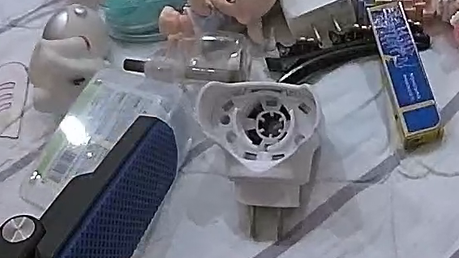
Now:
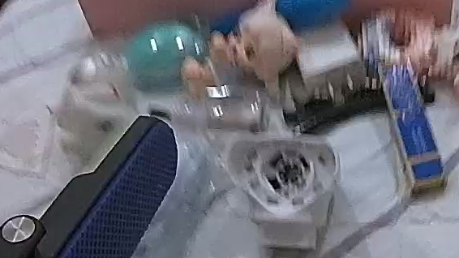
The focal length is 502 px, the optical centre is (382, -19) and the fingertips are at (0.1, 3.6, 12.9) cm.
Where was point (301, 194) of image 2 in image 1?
[281, 146]
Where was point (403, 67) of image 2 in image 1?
[395, 9]
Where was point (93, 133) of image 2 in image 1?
[65, 87]
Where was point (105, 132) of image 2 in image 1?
[77, 87]
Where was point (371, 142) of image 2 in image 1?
[360, 89]
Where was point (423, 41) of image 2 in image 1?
out of view
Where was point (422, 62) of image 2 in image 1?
[416, 2]
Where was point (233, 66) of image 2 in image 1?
[213, 12]
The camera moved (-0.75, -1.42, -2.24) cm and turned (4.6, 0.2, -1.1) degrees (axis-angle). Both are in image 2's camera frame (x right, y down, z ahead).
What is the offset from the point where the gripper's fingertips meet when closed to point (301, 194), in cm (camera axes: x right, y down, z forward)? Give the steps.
Same point in image 1: (281, 146)
Lens distortion: large, but it mostly cancels out here
With the camera's turn undone = (281, 146) rotated by (-4.6, -0.2, 1.1) degrees = (272, 190)
Parallax in x = 272 - 301 = -29 px
Pixels from centre = 272 - 382 = -110 px
Depth = (focal length · move right - pixels from centre · move ahead) / parallax = (502 · (-0.75) - (-110) · (-2.24)) / (-29) = (-376.5 - 246.4) / (-29) = -622.9 / (-29) = 21.5 cm
Right of the camera ≈ -3.7 cm
Down from the camera ≈ 9.8 cm
From the fingertips = (right, down, depth) - fingertips = (-3.7, 9.8, 21.5) - (0.1, 3.6, 12.9) = (-3.8, 6.2, 8.6) cm
Between the fingers? no
